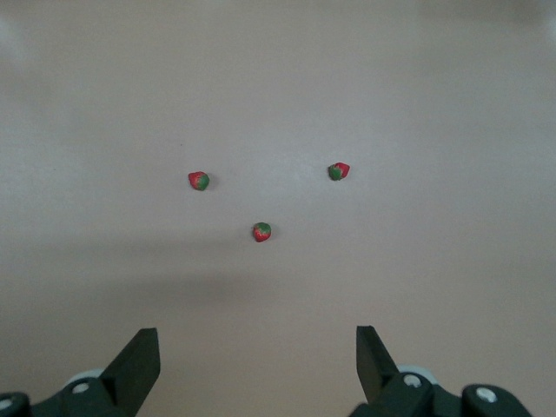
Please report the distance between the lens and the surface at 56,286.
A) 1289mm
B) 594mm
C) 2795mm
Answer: B
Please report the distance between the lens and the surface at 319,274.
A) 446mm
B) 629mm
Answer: B
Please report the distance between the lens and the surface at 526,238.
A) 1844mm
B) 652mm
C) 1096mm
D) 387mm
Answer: B
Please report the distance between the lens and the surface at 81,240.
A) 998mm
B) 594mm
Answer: B
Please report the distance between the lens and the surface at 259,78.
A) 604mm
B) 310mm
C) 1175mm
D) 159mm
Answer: A
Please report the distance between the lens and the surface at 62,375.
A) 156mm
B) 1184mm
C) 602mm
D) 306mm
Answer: C
